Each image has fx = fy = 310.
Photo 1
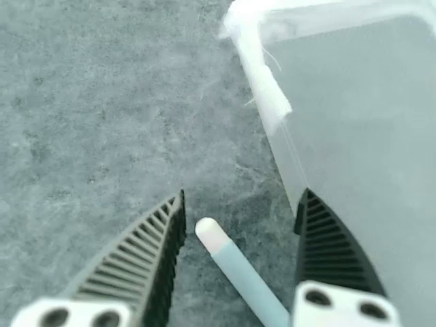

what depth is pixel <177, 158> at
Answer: 0.15m from the camera.
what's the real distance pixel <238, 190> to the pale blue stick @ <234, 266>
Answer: Approximately 0.04m.
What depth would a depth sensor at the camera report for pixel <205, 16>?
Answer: Its depth is about 0.17m.
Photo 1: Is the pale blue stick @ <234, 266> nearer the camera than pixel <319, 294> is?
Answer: nope
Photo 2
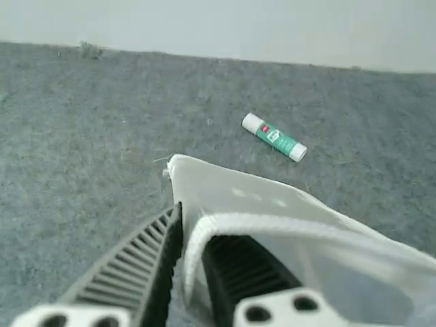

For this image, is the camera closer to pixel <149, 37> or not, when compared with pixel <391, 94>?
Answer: nope
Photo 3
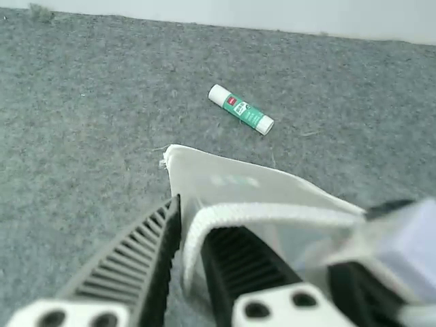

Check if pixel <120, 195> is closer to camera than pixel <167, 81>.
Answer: yep
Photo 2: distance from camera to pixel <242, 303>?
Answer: I'd estimate 0.07m.
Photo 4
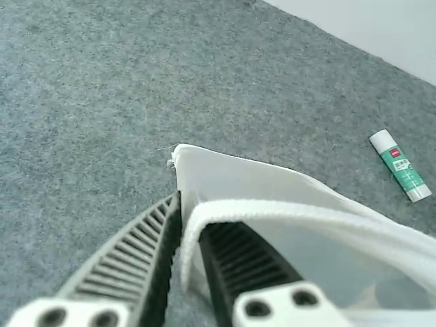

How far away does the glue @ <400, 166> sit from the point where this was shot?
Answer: Around 0.36m.
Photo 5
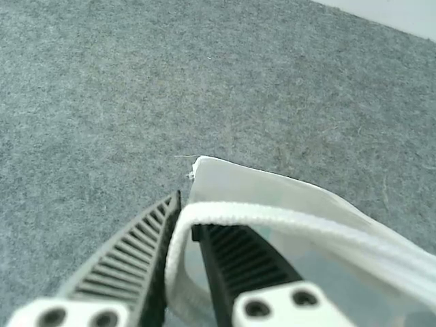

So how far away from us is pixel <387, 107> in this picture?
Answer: 0.32m or so.
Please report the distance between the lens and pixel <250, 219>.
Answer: About 0.10m.
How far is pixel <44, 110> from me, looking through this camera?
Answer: Pixel <44, 110> sits about 0.31m away.
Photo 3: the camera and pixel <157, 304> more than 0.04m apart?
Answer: yep
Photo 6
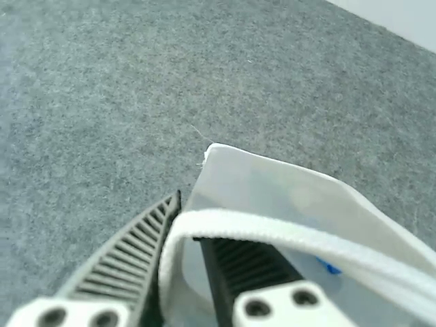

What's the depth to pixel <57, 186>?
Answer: Depth: 0.27m.
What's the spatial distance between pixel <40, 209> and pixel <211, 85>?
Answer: Close to 0.20m.
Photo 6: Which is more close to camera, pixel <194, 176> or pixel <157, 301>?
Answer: That's pixel <157, 301>.
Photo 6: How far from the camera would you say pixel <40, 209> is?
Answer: Somewhere near 0.26m.
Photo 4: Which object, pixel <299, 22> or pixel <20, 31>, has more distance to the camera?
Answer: Pixel <299, 22> is the more distant one.
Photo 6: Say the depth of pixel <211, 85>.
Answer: The depth is 0.32m.
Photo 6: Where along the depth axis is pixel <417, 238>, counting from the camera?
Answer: The depth is 0.27m.
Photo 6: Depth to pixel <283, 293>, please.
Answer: The camera is 0.07m from pixel <283, 293>.
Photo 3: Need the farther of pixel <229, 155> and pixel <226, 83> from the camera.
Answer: The more distant is pixel <226, 83>.
